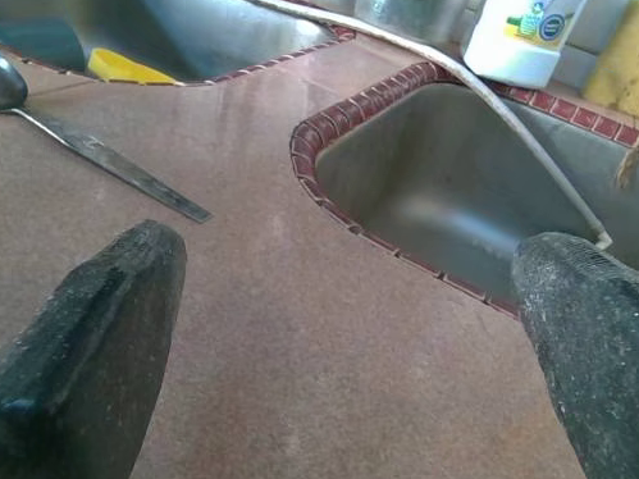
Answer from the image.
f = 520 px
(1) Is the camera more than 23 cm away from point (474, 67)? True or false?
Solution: True.
